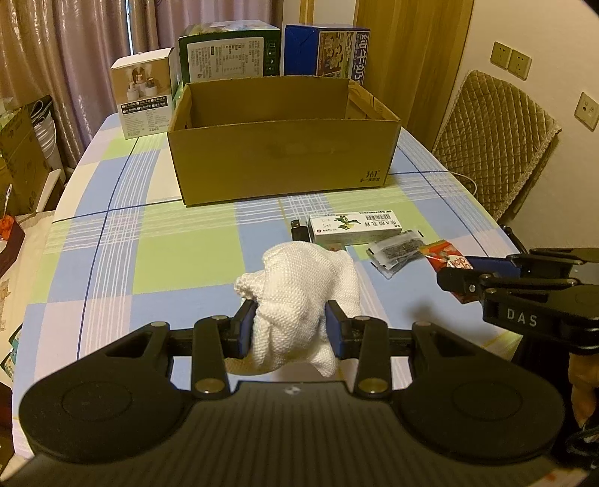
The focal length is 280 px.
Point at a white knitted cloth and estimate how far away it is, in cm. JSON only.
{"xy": [303, 295], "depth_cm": 13.3}
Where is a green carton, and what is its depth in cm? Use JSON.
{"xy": [228, 56], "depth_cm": 46.0}
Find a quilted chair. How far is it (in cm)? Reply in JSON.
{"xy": [498, 138], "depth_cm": 71.3}
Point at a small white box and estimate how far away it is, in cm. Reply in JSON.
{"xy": [144, 95], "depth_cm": 48.8}
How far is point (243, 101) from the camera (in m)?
0.51
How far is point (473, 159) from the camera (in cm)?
83.5
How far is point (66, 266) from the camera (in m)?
0.32
